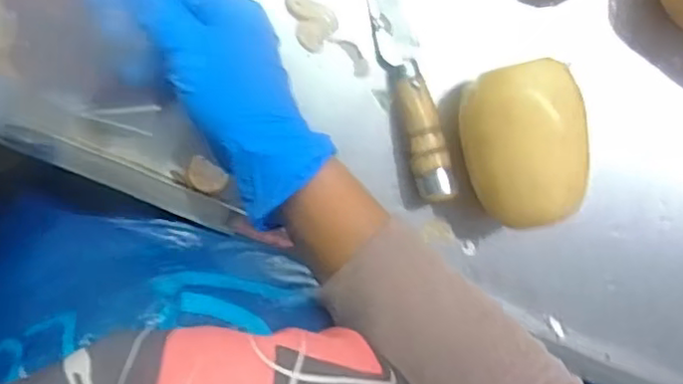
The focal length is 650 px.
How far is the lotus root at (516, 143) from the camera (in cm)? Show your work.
Edges: (527, 60), (527, 229)
Actual span ≈ 11.0 cm
Span in pixels = 229 − 60 = 169 px
Distance = focal length × actual span ÷ span in pixels = 650 × 11.0 ÷ 169 = 42.3 cm
